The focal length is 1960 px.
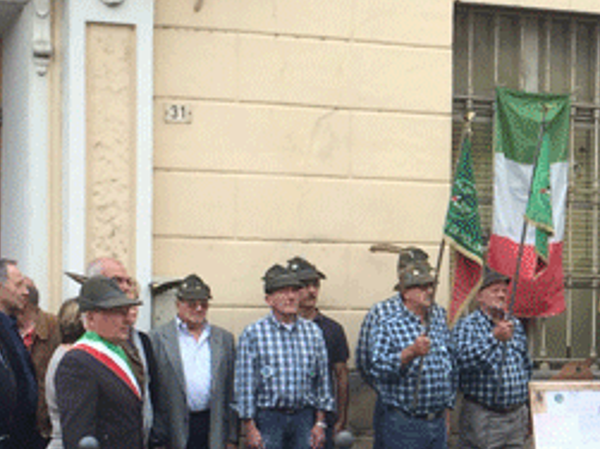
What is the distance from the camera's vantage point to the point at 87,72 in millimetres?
10964

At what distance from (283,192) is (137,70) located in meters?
1.09

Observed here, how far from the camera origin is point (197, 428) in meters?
10.7

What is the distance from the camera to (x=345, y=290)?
452 inches

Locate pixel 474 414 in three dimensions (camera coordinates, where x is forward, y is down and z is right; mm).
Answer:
(11145, 1080, 985)

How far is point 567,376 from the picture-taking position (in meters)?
11.7

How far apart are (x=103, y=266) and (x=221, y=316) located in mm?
1094

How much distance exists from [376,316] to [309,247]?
2.54 ft

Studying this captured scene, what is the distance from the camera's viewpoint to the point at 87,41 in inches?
432

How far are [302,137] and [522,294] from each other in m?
1.60

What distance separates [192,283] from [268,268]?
0.75m

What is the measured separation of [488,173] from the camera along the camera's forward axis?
12.0 metres

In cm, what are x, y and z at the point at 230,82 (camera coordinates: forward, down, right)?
(1124, -80, -39)

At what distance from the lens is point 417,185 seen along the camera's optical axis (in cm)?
1162

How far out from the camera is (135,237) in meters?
11.0

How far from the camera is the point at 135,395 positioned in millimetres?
8561

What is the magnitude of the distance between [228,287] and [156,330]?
29.2 inches

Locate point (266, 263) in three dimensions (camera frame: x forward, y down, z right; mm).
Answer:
(11338, 224, -185)
